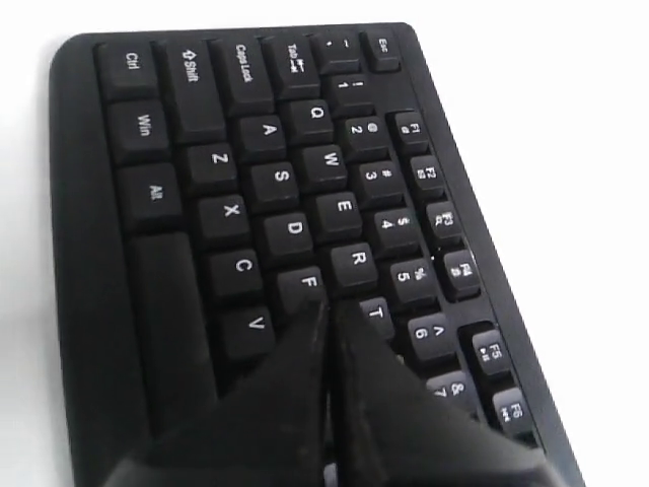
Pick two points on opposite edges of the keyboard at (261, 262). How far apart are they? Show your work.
Physical size ~ 14.7 cm
Endpoints: (56, 269), (496, 254)
Size in the image = sqrt((496 - 56)**2 + (269 - 254)**2) = 440 px
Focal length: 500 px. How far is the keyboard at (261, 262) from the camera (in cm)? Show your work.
Distance from the camera = focal length * physical size / size in the image = 500 * 14.7 / 440 = 16.7 cm
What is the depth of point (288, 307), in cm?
15.4
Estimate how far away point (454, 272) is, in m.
0.17
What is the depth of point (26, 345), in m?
0.15
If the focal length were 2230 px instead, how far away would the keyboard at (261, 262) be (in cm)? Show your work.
Distance from the camera = focal length * physical size / size in the image = 2230 * 14.7 / 440 = 74.5 cm
